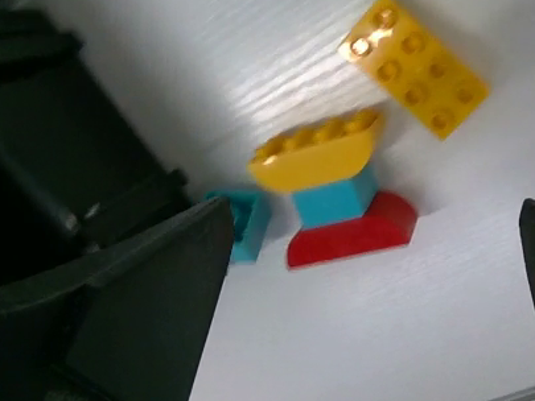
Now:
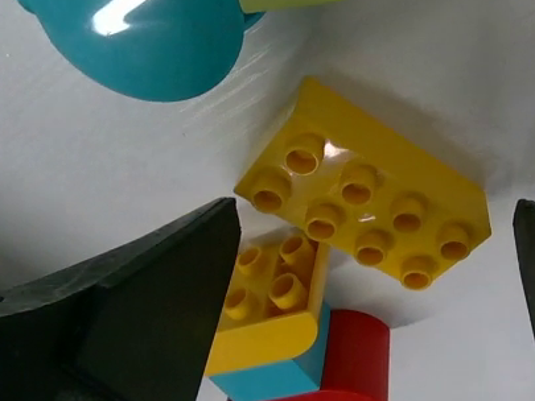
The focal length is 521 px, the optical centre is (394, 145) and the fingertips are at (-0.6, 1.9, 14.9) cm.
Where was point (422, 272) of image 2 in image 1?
[443, 118]
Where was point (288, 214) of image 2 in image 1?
[368, 64]
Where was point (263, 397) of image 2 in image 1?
[325, 221]
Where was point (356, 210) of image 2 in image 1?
[408, 62]
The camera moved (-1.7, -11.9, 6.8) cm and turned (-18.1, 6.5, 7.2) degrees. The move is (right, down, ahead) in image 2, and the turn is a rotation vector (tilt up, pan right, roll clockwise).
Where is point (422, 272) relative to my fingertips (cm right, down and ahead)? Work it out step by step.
Match in image 1: (443, 118)
Lens distortion: small
Corrected for the turn = (443, 118) rotated by (18.1, -6.5, -7.2) degrees = (370, -58)
Parallax in y = -58 - 272 = -330 px
Pixels from centre = -58 - 145 = -203 px
Depth = (focal length · move down - pixels from centre · move ahead) / parallax = (521 · (-11.9) - (-203) · 6.8) / (-330) = (-6199.9 - (-1380.4)) / (-330) = -4819.5 / (-330) = 14.6 cm
Right of the camera = (x - centre x) · depth / focal length = (422 - 394) · 14.6 / 521 = 0.8 cm
Down from the camera = (y - centre y) · depth / focal length = (272 - 145) · 14.6 / 521 = 3.6 cm
From the fingertips = (right, down, depth) - fingertips = (0.8, 3.6, 14.6) - (-0.6, 1.9, 14.9) = (1.4, 1.7, -0.3) cm
Between the fingers? yes
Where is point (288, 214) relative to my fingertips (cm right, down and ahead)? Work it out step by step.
Match in image 1: (368, 64)
Lens distortion: small
Corrected for the turn = (368, 64) rotated by (18.1, -6.5, -7.2) degrees = (279, -113)
Parallax in y = -113 - 214 = -327 px
Pixels from centre = -113 - 145 = -258 px
Depth = (focal length · move down - pixels from centre · move ahead) / parallax = (521 · (-11.9) - (-258) · 6.8) / (-327) = (-6199.9 - (-1754.4)) / (-327) = -4445.5 / (-327) = 13.6 cm
Right of the camera = (x - centre x) · depth / focal length = (288 - 394) · 13.6 / 521 = -2.8 cm
Down from the camera = (y - centre y) · depth / focal length = (214 - 145) · 13.6 / 521 = 1.8 cm
From the fingertips = (right, down, depth) - fingertips = (-2.8, 1.8, 13.6) - (-0.6, 1.9, 14.9) = (-2.2, -0.1, -1.3) cm
Between the fingers? maybe
